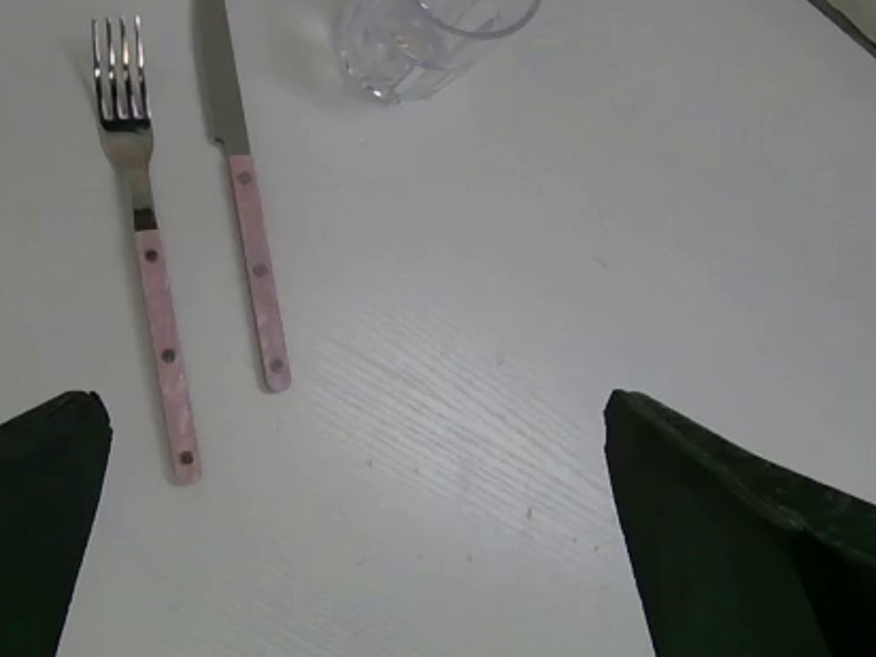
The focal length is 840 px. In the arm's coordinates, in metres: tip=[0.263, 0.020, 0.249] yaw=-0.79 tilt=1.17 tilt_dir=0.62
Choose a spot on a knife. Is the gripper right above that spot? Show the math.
Knife: at (222, 98)
Spot straight below the gripper: (185, 482)
Gap right in the picture ≈ 0.007 m
Gap up in the picture ≈ 0.186 m
Picture right, in the arm's axes = (cos(yaw), sin(yaw)) = (cos(-0.79), sin(-0.79)) = (0.704, -0.710)
Picture up, in the arm's axes = (-sin(yaw), cos(yaw)) = (0.710, 0.704)
Move = gap right × picture right + gap up × picture up = 0.007 × (0.704, -0.710) + 0.186 × (0.710, 0.704) = (0.137, 0.126) m
Goal = tip + move = (0.263, 0.020) + (0.137, 0.126) = (0.400, 0.146) m
Length of the move = √(0.137² + 0.126²) = 0.186 m
Lined up (within 0.02 m)? 0.186 ≥ 0.02, so no
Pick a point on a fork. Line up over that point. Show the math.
Fork: at (118, 77)
Spot straight below the gripper: (185, 482)
Gap right in the picture ≈ -0.043 m
Gap up in the picture ≈ 0.187 m
Picture right, in the arm's axes = (cos(yaw), sin(yaw)) = (cos(-0.79), sin(-0.79)) = (0.704, -0.710)
Picture up, in the arm's axes = (-sin(yaw), cos(yaw)) = (0.710, 0.704)
Move = gap right × picture right + gap up × picture up = -0.043 × (0.704, -0.710) + 0.187 × (0.710, 0.704) = (0.102, 0.162) m
Goal = tip + move = (0.263, 0.020) + (0.102, 0.162) = (0.365, 0.182) m
Length of the move = √(0.102² + 0.162²) = 0.191 m
Lined up before the move (within 0.02 m)? 0.191 ≥ 0.02, so no
